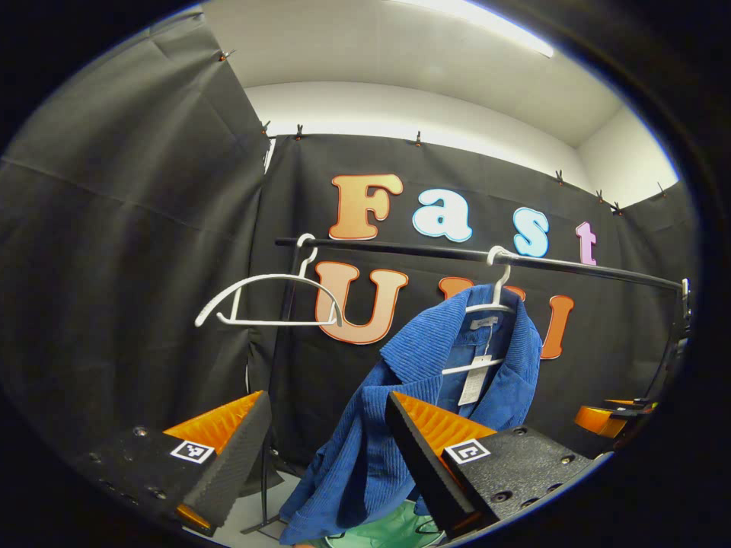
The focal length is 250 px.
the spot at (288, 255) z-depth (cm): 90.9
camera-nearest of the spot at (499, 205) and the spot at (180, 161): spot at (180, 161)
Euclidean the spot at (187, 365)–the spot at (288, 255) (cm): 59.1
